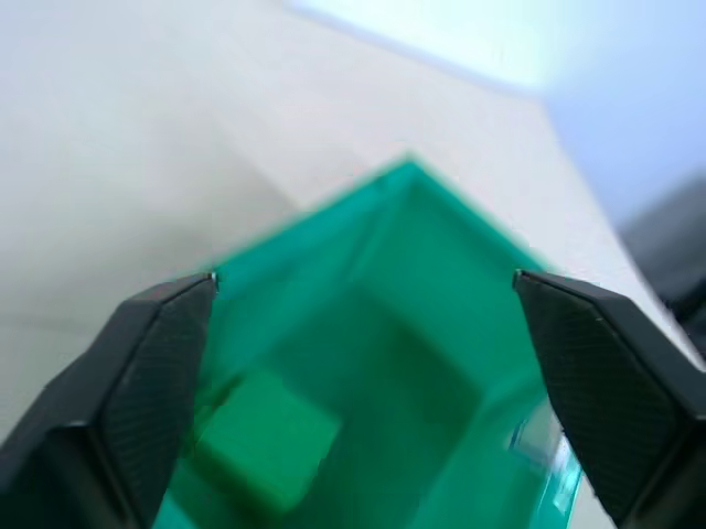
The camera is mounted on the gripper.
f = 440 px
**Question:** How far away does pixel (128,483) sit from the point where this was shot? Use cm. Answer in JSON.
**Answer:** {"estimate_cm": 6.2}

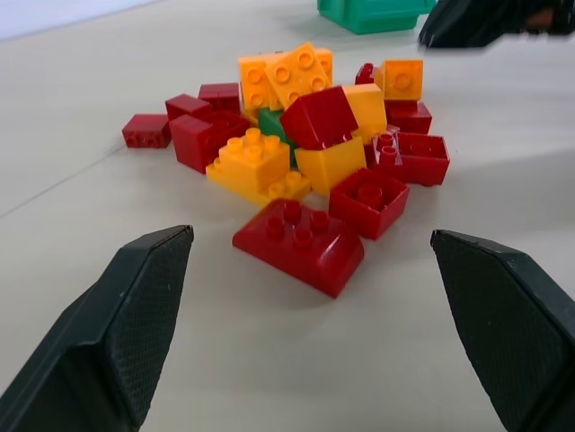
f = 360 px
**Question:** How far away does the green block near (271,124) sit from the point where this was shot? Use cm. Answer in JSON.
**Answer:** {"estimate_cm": 21.1}

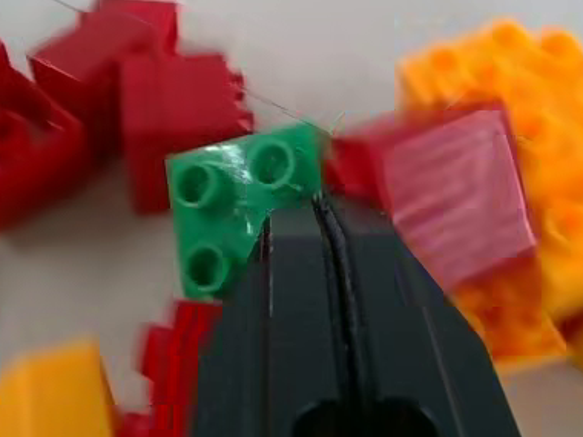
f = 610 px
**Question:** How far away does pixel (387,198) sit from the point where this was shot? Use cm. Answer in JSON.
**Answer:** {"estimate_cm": 10.2}

